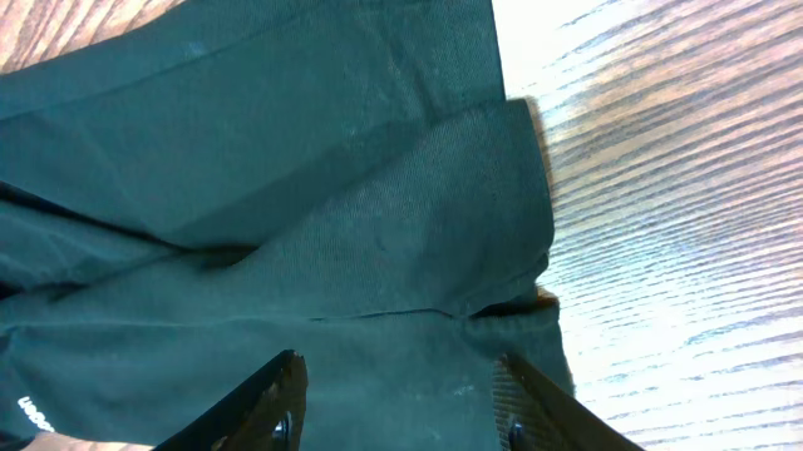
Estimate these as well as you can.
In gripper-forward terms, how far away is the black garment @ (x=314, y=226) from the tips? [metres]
about 0.106 m
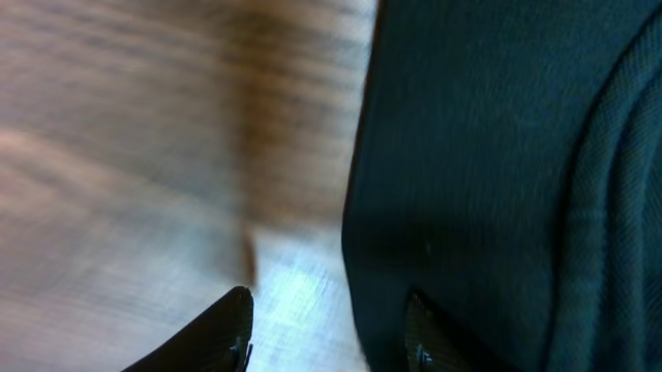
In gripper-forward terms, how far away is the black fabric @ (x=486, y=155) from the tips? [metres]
about 0.021 m
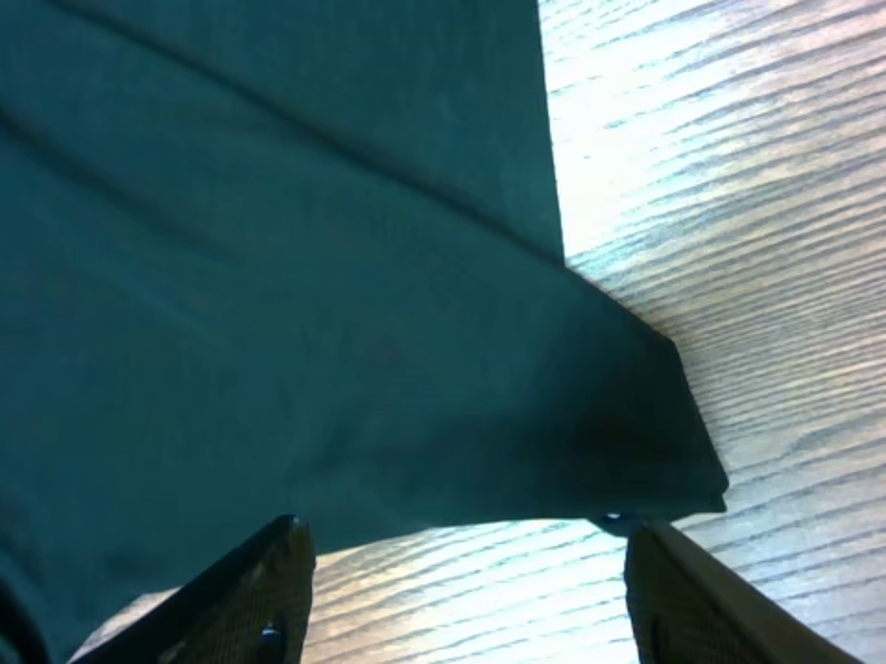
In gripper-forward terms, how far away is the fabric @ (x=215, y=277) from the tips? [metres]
about 0.180 m
